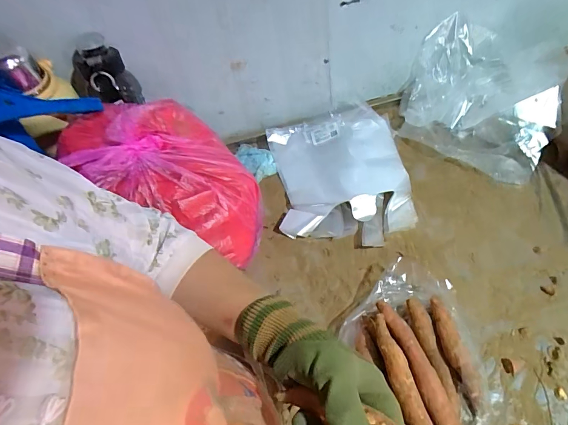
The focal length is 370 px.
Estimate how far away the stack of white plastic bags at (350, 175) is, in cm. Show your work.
Edges: (278, 175), (408, 175)
Real span ≈ 25.6 cm
Apparent span = 408 − 278 = 130 px
Distance = focal length × real span ÷ apparent span = 370 × 25.6 ÷ 130 = 72.9 cm
